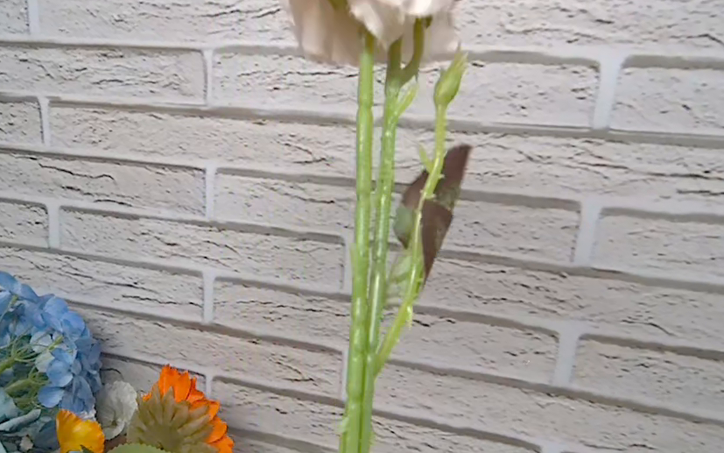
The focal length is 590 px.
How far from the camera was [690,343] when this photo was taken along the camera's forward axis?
0.455m

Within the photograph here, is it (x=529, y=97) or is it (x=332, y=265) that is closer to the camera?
(x=529, y=97)

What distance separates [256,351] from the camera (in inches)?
21.03

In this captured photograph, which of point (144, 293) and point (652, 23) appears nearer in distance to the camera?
point (652, 23)

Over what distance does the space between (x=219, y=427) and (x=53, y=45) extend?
1.162ft

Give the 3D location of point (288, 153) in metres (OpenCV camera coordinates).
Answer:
(-0.065, -0.055, 0.497)

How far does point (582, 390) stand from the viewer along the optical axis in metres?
0.477

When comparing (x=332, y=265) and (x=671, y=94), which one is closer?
(x=671, y=94)

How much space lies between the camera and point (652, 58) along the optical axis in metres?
0.429

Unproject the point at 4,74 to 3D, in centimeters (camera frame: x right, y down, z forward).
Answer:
(-34.3, -13.5, 54.3)

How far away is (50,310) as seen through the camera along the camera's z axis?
515 millimetres

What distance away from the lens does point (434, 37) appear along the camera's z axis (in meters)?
0.118

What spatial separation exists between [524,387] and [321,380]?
0.172 meters

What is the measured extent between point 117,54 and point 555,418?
469 millimetres

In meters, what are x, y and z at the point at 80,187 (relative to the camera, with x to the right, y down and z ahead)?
(-0.274, -0.034, 0.548)

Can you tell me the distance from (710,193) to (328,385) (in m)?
0.321

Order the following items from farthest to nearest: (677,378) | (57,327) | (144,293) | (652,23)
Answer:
(144,293)
(57,327)
(677,378)
(652,23)

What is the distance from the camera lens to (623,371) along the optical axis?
46.8cm

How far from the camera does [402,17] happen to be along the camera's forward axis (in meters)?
0.113

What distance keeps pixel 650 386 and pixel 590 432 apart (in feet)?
0.182

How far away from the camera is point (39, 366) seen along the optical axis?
50.0 centimetres

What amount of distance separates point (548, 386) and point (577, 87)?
215 millimetres

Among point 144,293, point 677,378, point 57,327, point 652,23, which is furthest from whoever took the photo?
point 144,293
